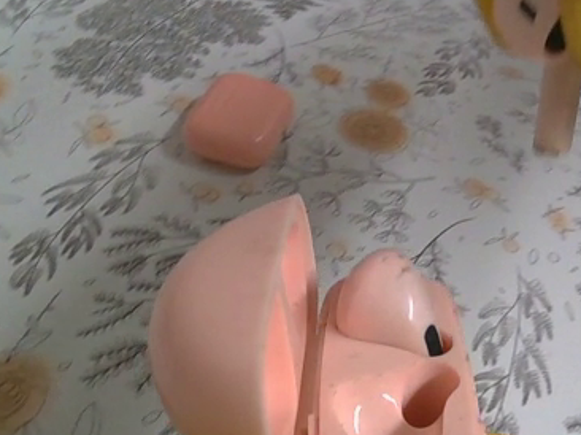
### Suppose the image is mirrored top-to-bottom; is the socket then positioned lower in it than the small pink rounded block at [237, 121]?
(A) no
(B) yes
A

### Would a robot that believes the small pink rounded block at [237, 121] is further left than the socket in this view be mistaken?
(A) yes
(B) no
B

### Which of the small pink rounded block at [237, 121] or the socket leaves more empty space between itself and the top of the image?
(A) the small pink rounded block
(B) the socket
B

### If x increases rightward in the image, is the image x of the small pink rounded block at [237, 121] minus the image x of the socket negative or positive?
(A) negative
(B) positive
A

